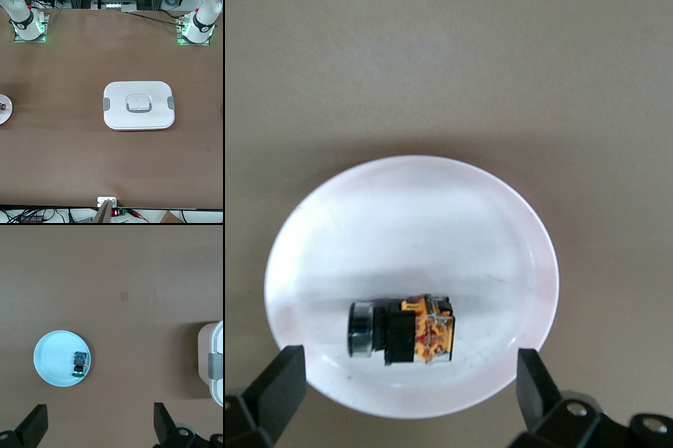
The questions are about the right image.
**Report fingertip-to-plate located at (409, 225) range.**
91 mm.

**Would you say the switch located at (403, 330) is left or right of the gripper?**
Left.

**How far should the end effector advance along its axis to be level with the switch located at (403, 330)?**
60 mm.

